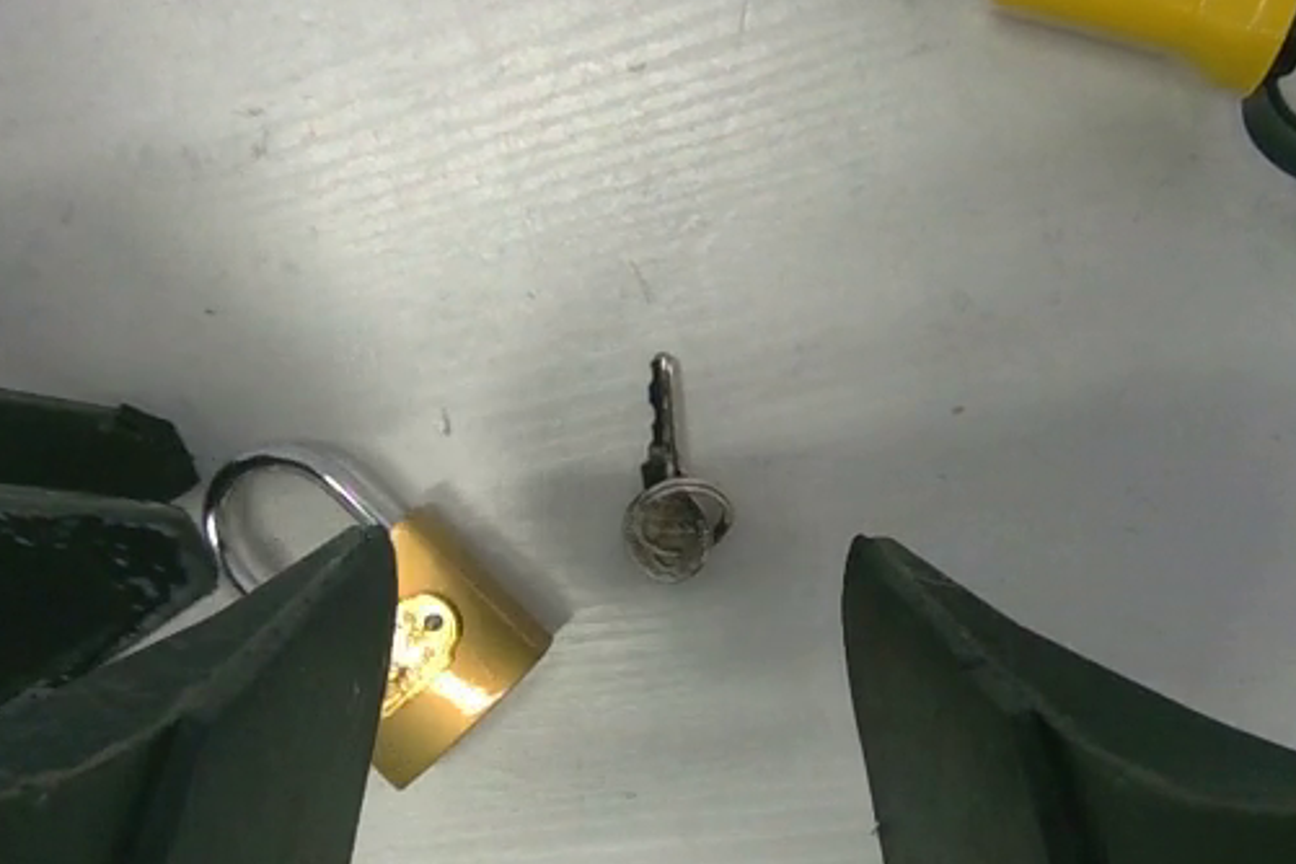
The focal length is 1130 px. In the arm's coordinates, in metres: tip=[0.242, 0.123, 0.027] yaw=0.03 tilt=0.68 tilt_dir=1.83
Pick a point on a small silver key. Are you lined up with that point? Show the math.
Small silver key: at (681, 516)
Where the gripper would land if lowered straight down: (647, 500)
Offset right in the picture ≈ 0.005 m
Offset up in the picture ≈ -0.002 m
Picture right, in the arm's axes = (cos(yaw), sin(yaw)) = (cos(0.03), sin(0.03)) = (1.000, 0.030)
Picture up, in the arm's axes = (-sin(yaw), cos(yaw)) = (-0.030, 1.000)
Move = offset right × picture right + offset up × picture up = 0.005 × (1.000, 0.030) + (-0.002) × (-0.030, 1.000) = (0.005, -0.002) m
New position = tip + move = (0.242, 0.123) + (0.005, -0.002) = (0.247, 0.121) m
Length of the move = √(0.005² + (-0.002)²) = 0.005 m
Lined up (within 0.02 m)? 0.005 < 0.02, so yes
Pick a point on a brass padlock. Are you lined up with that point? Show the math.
Brass padlock: at (466, 632)
Where the gripper would land if lowered straight down: (647, 500)
Offset right in the picture ≈ -0.028 m
Offset up in the picture ≈ -0.020 m
Picture right, in the arm's axes = (cos(yaw), sin(yaw)) = (cos(0.03), sin(0.03)) = (1.000, 0.030)
Picture up, in the arm's axes = (-sin(yaw), cos(yaw)) = (-0.030, 1.000)
Move = offset right × picture right + offset up × picture up = -0.028 × (1.000, 0.030) + (-0.020) × (-0.030, 1.000) = (-0.027, -0.021) m
New position = tip + move = (0.242, 0.123) + (-0.027, -0.021) = (0.215, 0.102) m
Length of the move = √((-0.027)² + (-0.021)²) = 0.034 m
Lined up (within 0.02 m)? 0.034 ≥ 0.02, so no
